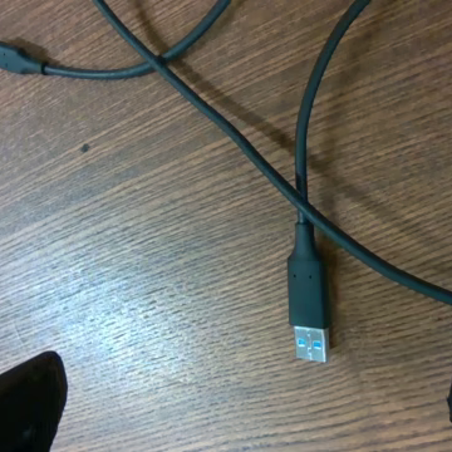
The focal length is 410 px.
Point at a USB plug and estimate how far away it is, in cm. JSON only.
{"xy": [309, 306], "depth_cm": 14.3}
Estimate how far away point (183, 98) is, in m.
0.170
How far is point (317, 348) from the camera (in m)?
0.144
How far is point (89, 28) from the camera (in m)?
0.184
